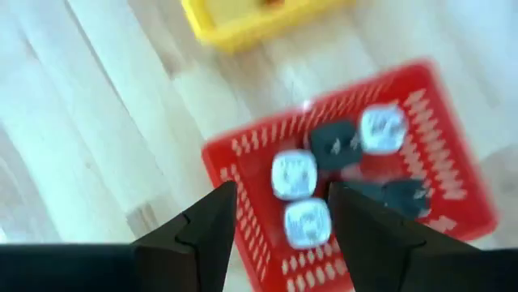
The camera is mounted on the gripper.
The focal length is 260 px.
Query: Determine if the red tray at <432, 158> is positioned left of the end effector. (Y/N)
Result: N.
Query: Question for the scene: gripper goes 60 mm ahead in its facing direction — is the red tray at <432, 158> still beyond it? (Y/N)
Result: Y.
